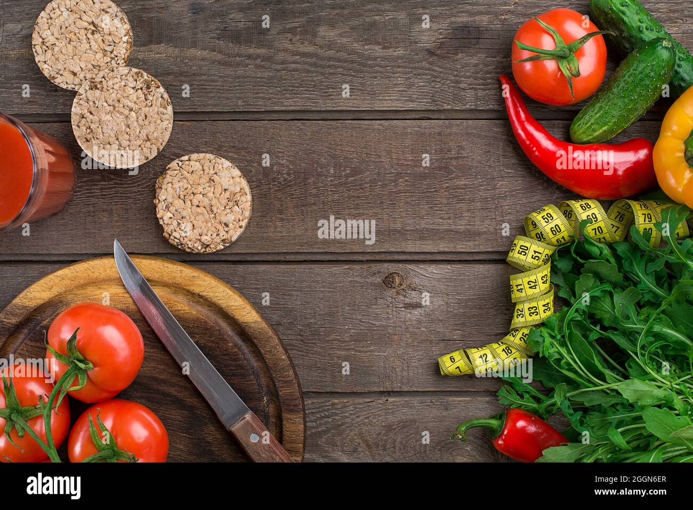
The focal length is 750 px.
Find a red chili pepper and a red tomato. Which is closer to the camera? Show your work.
Red chili pepper: at (581, 159), depth ≈ 59.0 cm
Red tomato: at (122, 431), depth ≈ 53.1 cm
Depths: 53.1 < 59.0
Closer: red tomato
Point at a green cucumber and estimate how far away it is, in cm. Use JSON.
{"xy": [626, 93], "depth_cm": 57.7}
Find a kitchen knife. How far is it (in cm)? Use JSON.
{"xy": [198, 366], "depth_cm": 58.1}
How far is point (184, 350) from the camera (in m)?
0.581
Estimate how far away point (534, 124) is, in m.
0.599
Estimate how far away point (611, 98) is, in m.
0.583
